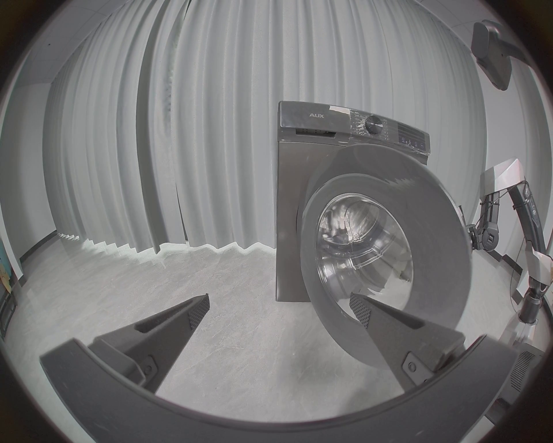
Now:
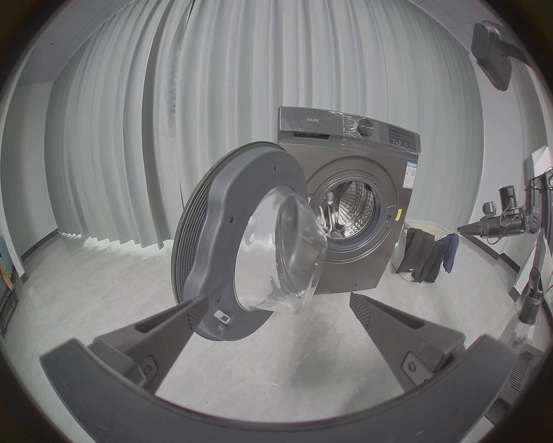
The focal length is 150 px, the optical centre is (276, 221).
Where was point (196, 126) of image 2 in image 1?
[192, 125]
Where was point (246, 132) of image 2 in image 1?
[244, 131]
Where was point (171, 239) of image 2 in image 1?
[168, 242]
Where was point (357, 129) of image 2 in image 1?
[365, 127]
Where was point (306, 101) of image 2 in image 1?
[307, 98]
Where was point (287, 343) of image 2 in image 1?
[288, 354]
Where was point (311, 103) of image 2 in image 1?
[313, 100]
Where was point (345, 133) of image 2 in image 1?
[352, 130]
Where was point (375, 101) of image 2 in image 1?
[379, 99]
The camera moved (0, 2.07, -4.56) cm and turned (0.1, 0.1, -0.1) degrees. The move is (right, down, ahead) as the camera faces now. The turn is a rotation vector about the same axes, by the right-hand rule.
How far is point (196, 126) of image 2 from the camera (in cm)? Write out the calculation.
In image 1: (192, 125)
Lens distortion: too large to triangulate
Estimated depth ≈ 83.6 cm
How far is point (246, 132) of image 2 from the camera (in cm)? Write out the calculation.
In image 1: (244, 131)
Lens distortion: too large to triangulate
Estimated depth ≈ 88.5 cm
